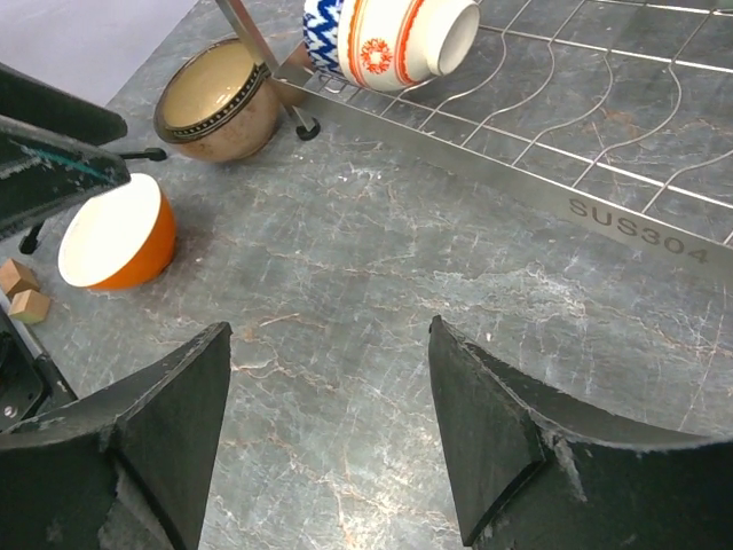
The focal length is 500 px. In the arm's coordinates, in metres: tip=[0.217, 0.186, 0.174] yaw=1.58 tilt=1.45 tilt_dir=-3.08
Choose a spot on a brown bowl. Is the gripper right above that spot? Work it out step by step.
Brown bowl: at (217, 111)
Where the gripper would land: (456, 448)
Offset right in the picture ≈ -0.152 m
Offset up in the picture ≈ 0.278 m
Picture right, in the arm's axes = (cos(yaw), sin(yaw)) = (cos(1.58), sin(1.58)) = (-0.009, 1.000)
Picture up, in the arm's axes = (-sin(yaw), cos(yaw)) = (-1.000, -0.009)
Move = offset right * picture right + offset up * picture up = -0.152 * (-0.009, 1.000) + 0.278 * (-1.000, -0.009) = (-0.277, -0.155) m
Target = tip + move = (0.217, 0.186) + (-0.277, -0.155) = (-0.060, 0.031) m
Distance to move = sqrt((-0.277)^2 + (-0.155)^2) = 0.317 m
Lined up (within 0.02 m)? 0.317 >= 0.02, so no
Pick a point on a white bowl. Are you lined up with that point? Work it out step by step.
White bowl: at (406, 37)
Where the gripper would land: (456, 448)
Offset right in the picture ≈ 0.022 m, ignoring height (the point only appears left of the landing spot because of the viewpoint)
Offset up in the picture ≈ 0.229 m
Picture right, in the arm's axes = (cos(yaw), sin(yaw)) = (cos(1.58), sin(1.58)) = (-0.009, 1.000)
Picture up, in the arm's axes = (-sin(yaw), cos(yaw)) = (-1.000, -0.009)
Move = offset right * picture right + offset up * picture up = 0.022 * (-0.009, 1.000) + 0.229 * (-1.000, -0.009) = (-0.229, 0.020) m
Target = tip + move = (0.217, 0.186) + (-0.229, 0.020) = (-0.012, 0.206) m
Distance to move = sqrt((-0.229)^2 + 0.020^2) = 0.230 m
Lined up (within 0.02 m)? 0.230 >= 0.02, so no
